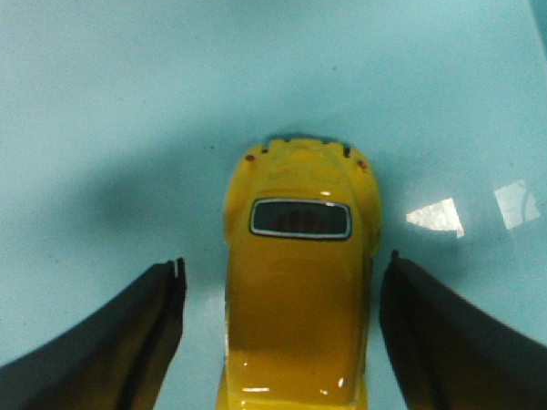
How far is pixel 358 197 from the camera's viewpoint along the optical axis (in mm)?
129

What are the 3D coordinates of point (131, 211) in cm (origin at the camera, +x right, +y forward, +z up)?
(-5.0, 15.8, -0.2)

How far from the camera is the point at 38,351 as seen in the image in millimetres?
77

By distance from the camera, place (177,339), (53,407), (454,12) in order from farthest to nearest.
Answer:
(454,12) > (177,339) > (53,407)

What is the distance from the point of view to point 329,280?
0.11m

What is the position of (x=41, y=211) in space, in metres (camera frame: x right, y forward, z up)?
(-0.083, 0.162, -0.002)

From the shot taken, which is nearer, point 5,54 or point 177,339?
point 177,339

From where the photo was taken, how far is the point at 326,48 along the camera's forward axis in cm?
14.4

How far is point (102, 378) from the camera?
7.9cm

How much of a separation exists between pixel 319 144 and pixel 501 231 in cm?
6.8

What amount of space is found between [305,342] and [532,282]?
85 mm

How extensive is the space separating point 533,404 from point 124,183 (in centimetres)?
13.4

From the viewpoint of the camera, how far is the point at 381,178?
14.8 centimetres

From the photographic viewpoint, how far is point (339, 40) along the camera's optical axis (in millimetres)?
143

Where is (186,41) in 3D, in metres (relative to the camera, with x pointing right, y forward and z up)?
(-0.029, 0.148, 0.055)

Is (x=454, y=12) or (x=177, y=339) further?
(x=454, y=12)

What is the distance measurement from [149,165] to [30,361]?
91mm

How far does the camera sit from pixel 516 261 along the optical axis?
5.84 inches

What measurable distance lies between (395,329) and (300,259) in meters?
0.03

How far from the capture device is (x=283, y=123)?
0.15 metres

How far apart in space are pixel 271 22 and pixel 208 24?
21mm

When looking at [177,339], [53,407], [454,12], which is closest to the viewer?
[53,407]
